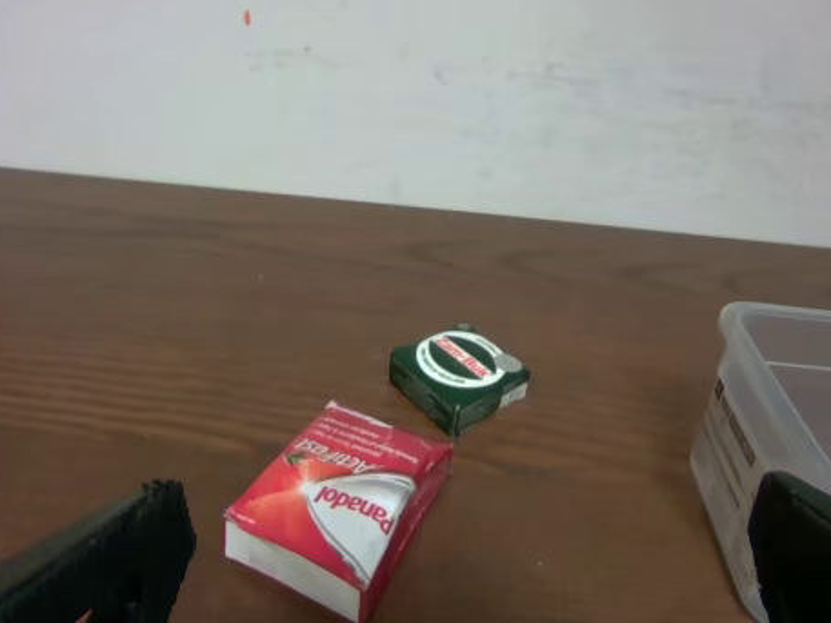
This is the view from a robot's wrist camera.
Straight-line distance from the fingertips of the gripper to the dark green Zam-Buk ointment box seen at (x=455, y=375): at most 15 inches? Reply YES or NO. YES.
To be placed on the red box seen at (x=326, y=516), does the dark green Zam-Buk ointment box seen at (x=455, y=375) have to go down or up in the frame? Down.
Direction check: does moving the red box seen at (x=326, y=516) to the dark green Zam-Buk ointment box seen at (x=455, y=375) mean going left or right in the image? Right.
